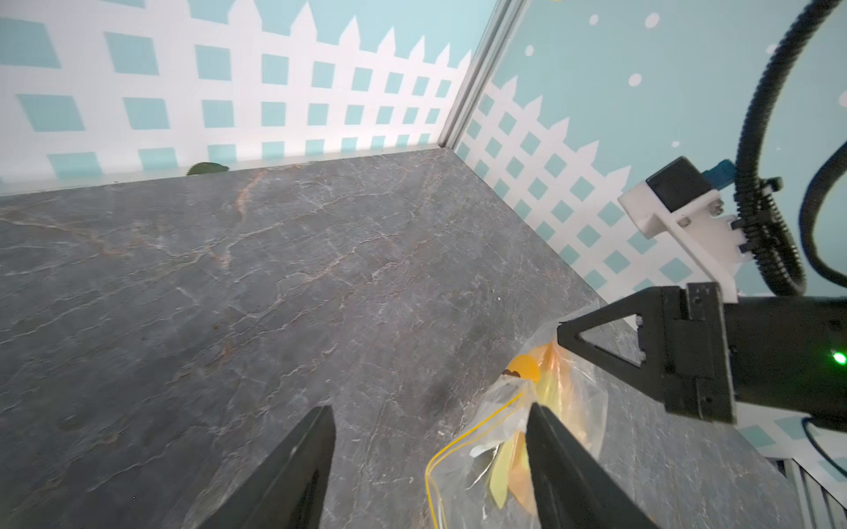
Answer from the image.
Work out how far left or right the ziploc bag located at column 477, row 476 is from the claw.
4.0 centimetres to the right
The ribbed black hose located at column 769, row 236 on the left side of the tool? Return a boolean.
false
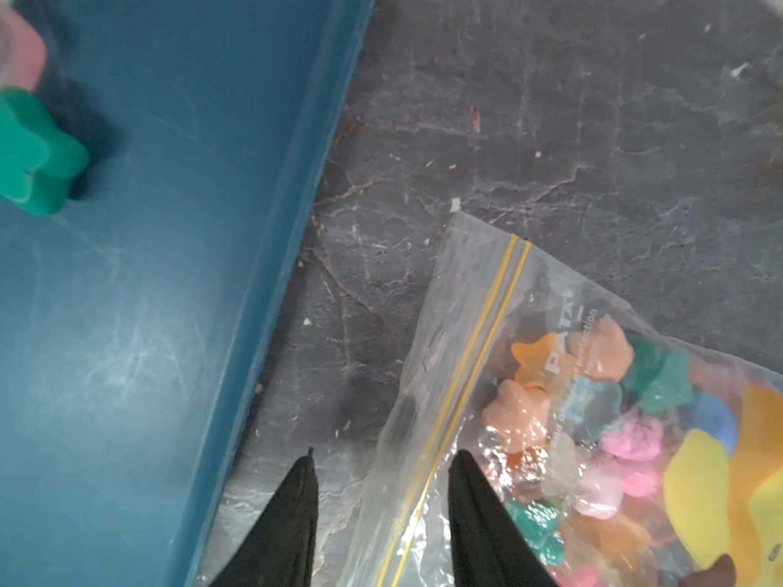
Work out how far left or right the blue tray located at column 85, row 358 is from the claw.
8.3 centimetres to the left
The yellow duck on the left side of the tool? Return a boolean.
false
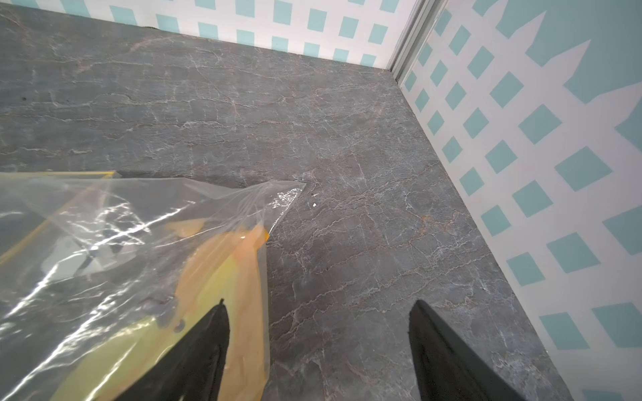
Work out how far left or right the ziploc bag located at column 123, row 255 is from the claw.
14.2 centimetres to the left
